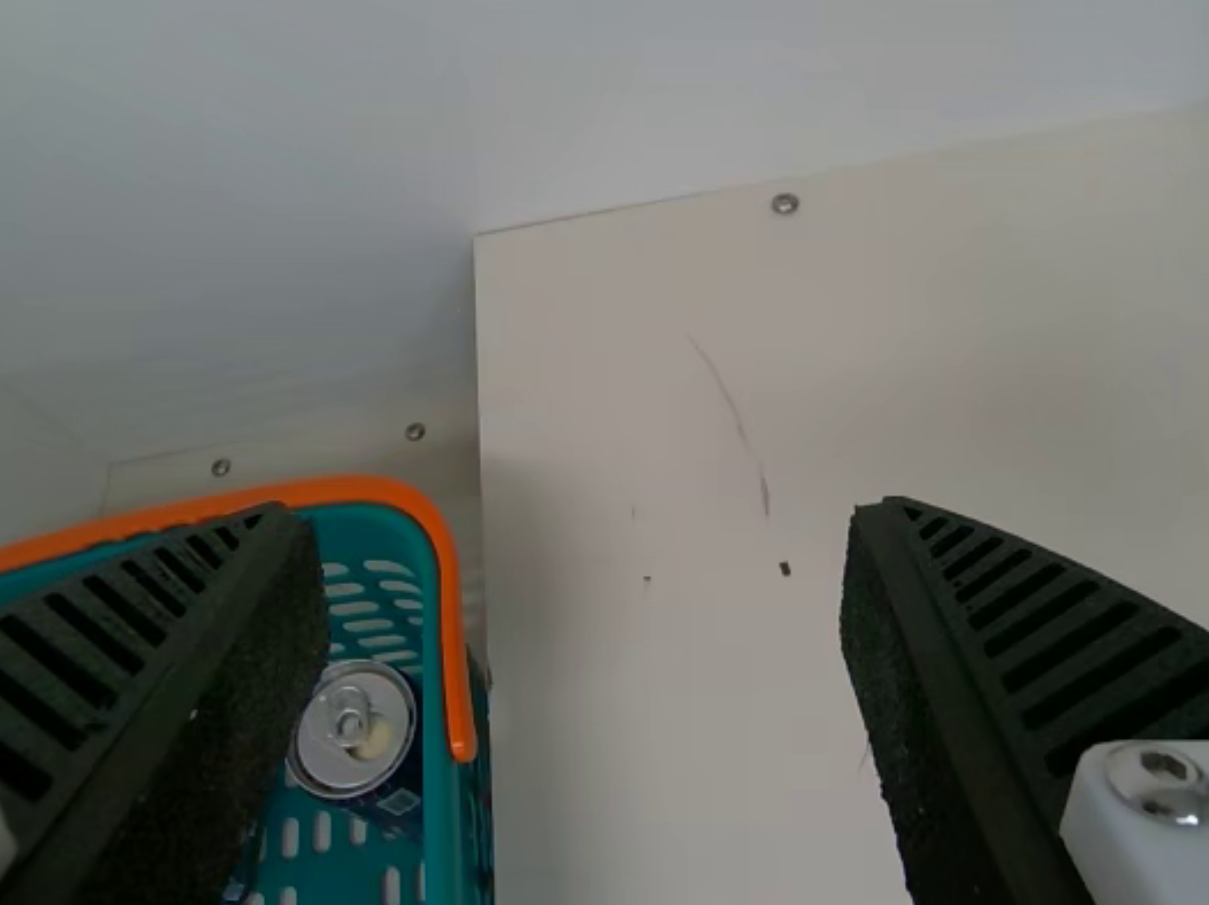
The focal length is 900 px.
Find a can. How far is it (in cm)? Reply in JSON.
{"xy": [355, 756], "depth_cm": 34.3}
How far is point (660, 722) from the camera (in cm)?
34.9
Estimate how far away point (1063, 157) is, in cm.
46.6
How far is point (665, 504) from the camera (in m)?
0.396
